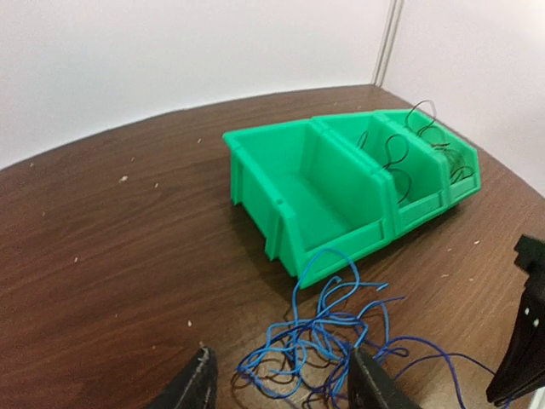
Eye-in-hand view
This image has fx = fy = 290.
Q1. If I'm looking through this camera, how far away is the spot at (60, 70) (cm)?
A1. Approximately 35.5 cm.

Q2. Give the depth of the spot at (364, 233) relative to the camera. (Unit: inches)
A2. About 10.6 in from the camera.

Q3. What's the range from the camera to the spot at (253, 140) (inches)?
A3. Around 12.8 in.

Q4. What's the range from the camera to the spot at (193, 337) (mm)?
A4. Around 222 mm.

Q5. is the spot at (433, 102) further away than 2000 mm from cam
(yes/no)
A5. no

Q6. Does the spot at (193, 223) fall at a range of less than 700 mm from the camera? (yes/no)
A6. yes

